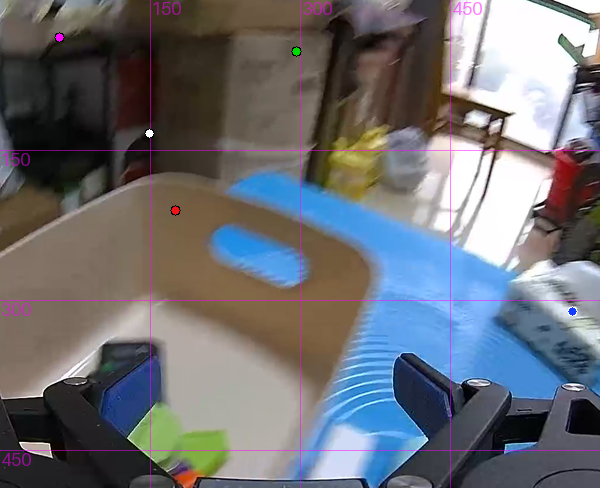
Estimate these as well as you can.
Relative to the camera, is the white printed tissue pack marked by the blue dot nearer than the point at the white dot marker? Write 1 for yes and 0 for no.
1
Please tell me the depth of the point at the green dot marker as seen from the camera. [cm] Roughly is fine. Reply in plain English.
Along the camera's viewing axis, the point at the green dot marker is 105 cm out.
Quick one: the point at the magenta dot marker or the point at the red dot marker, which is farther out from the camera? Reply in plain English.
For the point at the red dot marker versus the point at the magenta dot marker, the deeper object is the point at the magenta dot marker.
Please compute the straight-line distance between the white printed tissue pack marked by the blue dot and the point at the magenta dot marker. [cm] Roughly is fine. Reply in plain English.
The real-world distance between the white printed tissue pack marked by the blue dot and the point at the magenta dot marker is approximately 105 cm.
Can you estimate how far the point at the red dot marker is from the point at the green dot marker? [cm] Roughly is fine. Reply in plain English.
The vector from the point at the green dot marker to the point at the red dot marker has a length of 85 cm.
